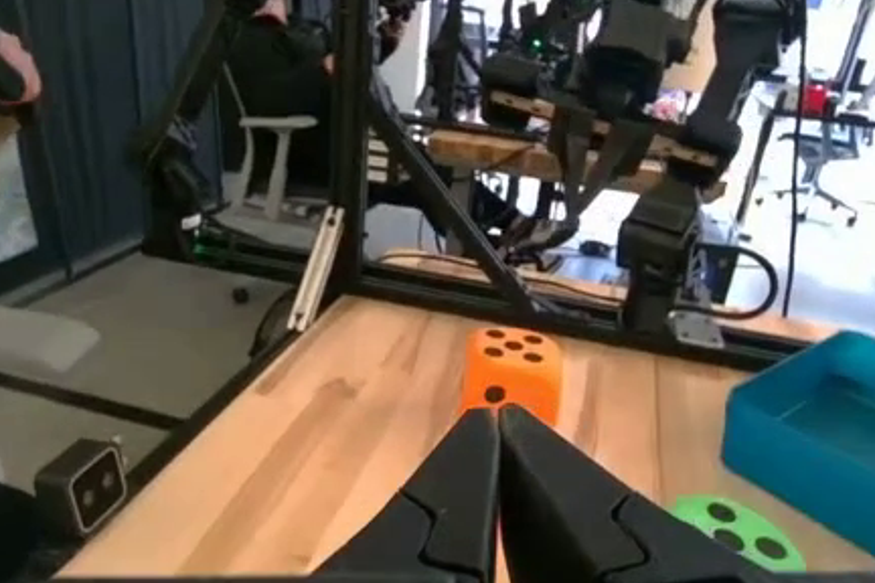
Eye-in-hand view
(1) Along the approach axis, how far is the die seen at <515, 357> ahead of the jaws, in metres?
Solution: Approximately 0.399 metres.
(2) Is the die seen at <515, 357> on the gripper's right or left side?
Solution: Right.
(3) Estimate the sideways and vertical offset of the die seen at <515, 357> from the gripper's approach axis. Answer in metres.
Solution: Right 0.046 metres, down 0.153 metres.
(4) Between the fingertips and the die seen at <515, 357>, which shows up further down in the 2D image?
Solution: The fingertips.
